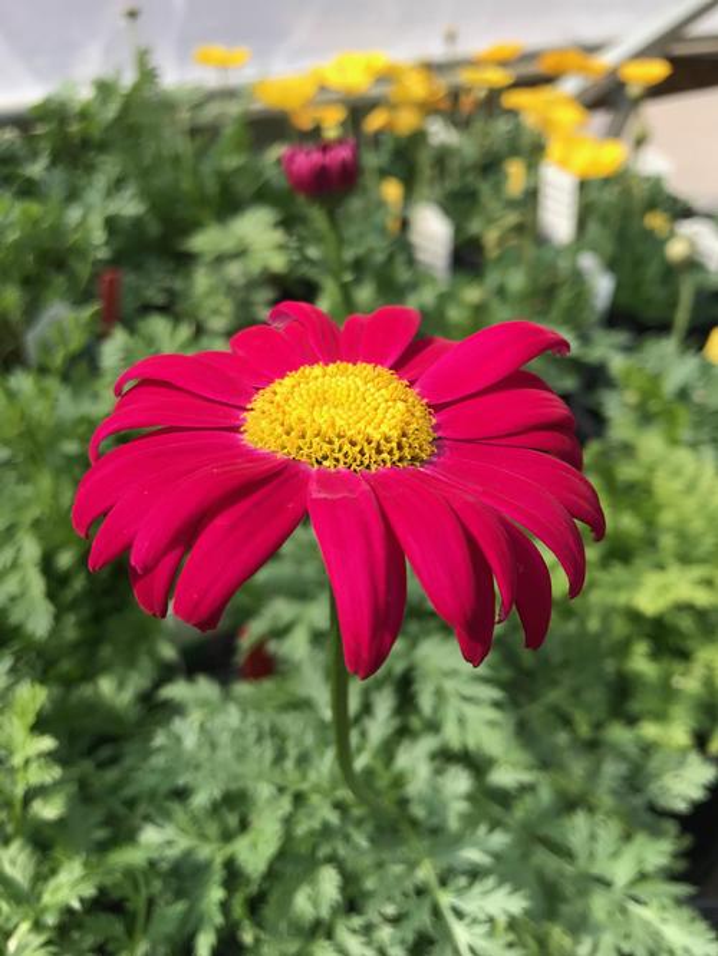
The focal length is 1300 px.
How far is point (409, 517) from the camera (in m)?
0.153
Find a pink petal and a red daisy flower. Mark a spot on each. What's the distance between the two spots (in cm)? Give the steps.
Pink petal: at (359, 566), depth ≈ 14.8 cm
Red daisy flower: at (349, 474), depth ≈ 15.9 cm
Offset in the image plane ≈ 1.1 cm
Depth offset = 15.9 - 14.8 = 1.1 cm
Distance = √(offset in the image plane² + depth offset²) = √(1.1² + 1.1²) = 1.6 cm
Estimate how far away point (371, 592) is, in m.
0.147
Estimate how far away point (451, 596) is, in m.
0.148
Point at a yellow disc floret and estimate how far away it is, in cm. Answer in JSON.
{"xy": [342, 418], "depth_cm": 16.4}
